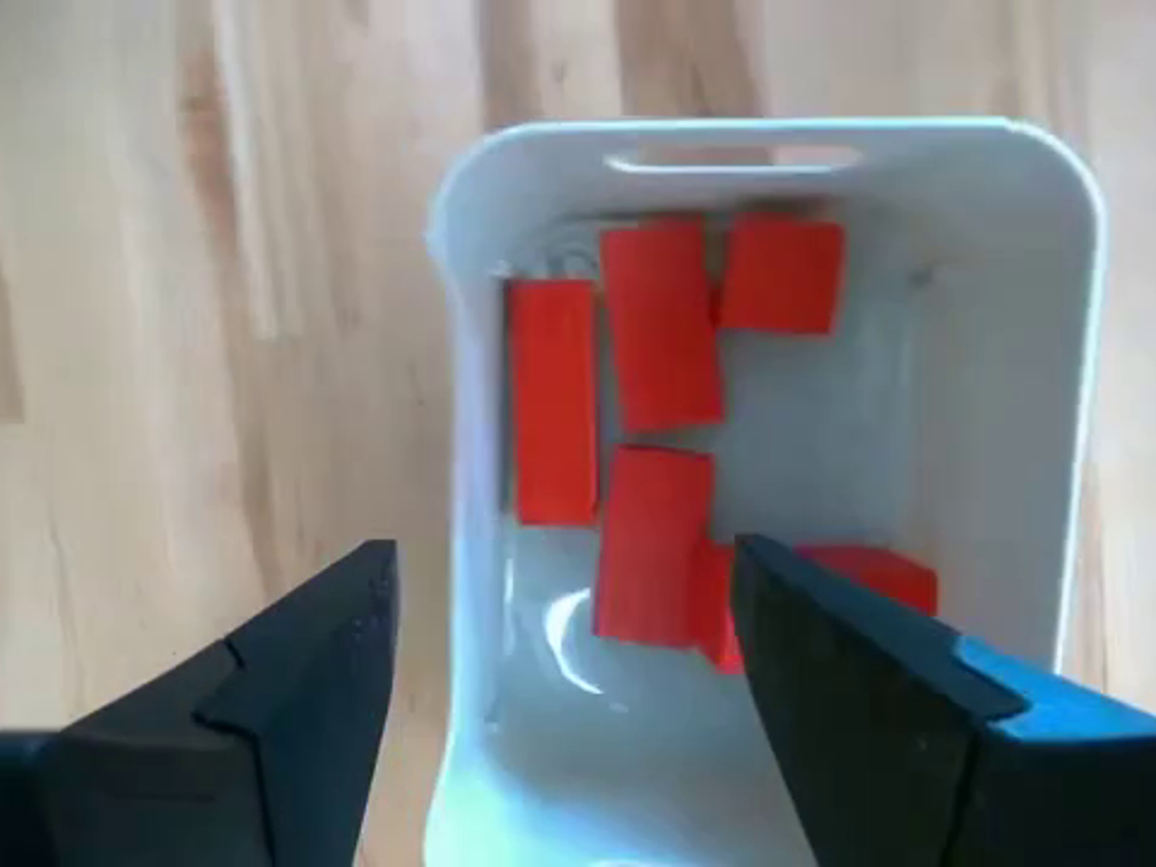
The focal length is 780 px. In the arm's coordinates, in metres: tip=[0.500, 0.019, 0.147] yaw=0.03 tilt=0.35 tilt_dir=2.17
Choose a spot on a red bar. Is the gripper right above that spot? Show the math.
Red bar: pixel (550, 304)
Where the gripper would land: (615, 471)
Error right in the image ≈ -0.020 m
Error up in the image ≈ 0.050 m
Image right, in the arm's axes = (cos(yaw), sin(yaw)) = (cos(0.03), sin(0.03)) = (1.000, 0.030)
Image up, in the arm's axes = (-sin(yaw), cos(yaw)) = (-0.030, 1.000)
Move = error right * image right + error up * image up = -0.020 * (1.000, 0.030) + 0.050 * (-0.030, 1.000) = (-0.022, 0.049) m
Goal = tip + move = (0.500, 0.019) + (-0.022, 0.049) = (0.478, 0.068) m
Length of the move = sqrt((-0.022)^2 + 0.049^2) = 0.054 m
Lined up (within 0.02 m)? 0.054 >= 0.02, so no
